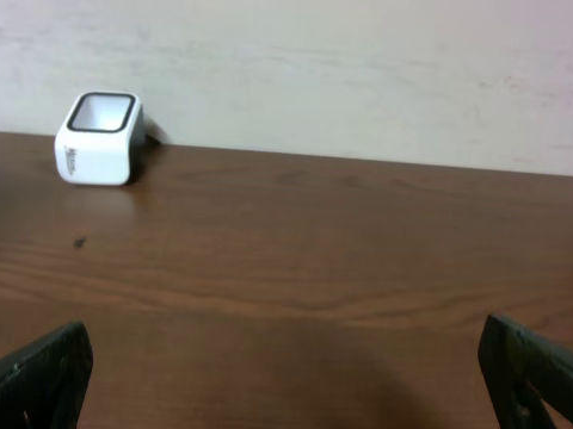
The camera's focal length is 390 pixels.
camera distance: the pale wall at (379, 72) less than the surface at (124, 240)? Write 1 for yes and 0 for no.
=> 0
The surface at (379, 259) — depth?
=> 0.401 m.
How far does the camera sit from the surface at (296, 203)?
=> 0.486 m.
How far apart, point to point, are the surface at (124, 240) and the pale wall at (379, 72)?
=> 0.405 m.
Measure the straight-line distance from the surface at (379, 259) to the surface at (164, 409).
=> 0.245 m.
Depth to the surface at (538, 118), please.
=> 0.579 m.
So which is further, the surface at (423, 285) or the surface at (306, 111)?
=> The surface at (306, 111).
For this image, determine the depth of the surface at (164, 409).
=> 0.247 m.
